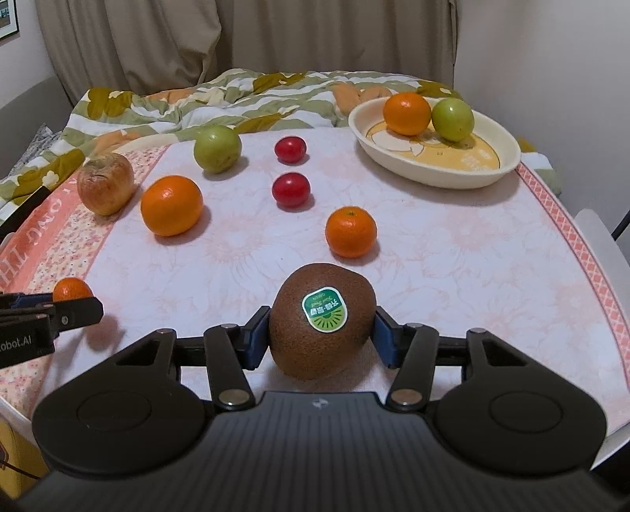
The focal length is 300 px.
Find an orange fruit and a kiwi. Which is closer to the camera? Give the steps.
Orange fruit: pixel (407, 113), depth ≈ 30.7 cm
Kiwi: pixel (321, 319), depth ≈ 11.6 cm
Compare the depths: 11.6 < 30.7
Answer: kiwi
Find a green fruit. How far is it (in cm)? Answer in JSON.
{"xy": [453, 119], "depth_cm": 29.7}
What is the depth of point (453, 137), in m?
0.306
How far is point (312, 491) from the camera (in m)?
0.034
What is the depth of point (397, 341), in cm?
10.2
